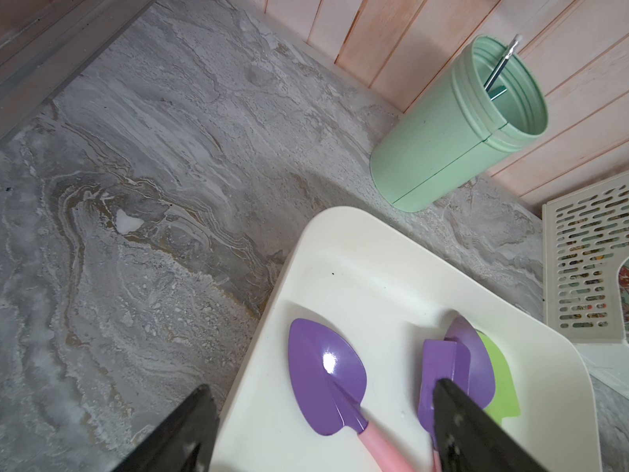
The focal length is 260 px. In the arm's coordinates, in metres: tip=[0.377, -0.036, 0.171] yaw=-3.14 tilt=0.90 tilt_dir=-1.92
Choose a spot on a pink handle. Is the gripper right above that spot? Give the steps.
Pink handle: at (385, 449)
Going straight down, the gripper lands at: (253, 366)
Error right in the picture ≈ 0.122 m
Error up in the picture ≈ -0.068 m
Picture right, in the arm's axes = (cos(yaw), sin(yaw)) = (cos(-3.14), sin(-3.14)) = (-1.000, -0.002)
Picture up, in the arm's axes = (-sin(yaw), cos(yaw)) = (0.002, -1.000)
Move = error right × picture right + error up × picture up = 0.122 × (-1.000, -0.002) + (-0.068) × (0.002, -1.000) = (-0.122, 0.068) m
New position = tip + move = (0.377, -0.036) + (-0.122, 0.068) = (0.255, 0.032) m
Length of the move = √((-0.122)² + 0.068²) = 0.140 m
Lined up (within 0.02 m)? 0.140 ≥ 0.02, so no
